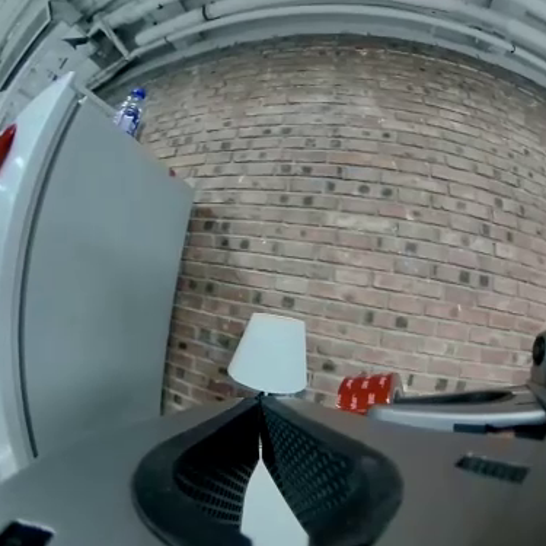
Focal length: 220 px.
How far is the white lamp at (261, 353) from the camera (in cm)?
55.3
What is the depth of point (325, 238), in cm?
68.7
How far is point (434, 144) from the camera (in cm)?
58.7
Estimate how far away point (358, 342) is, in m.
0.643
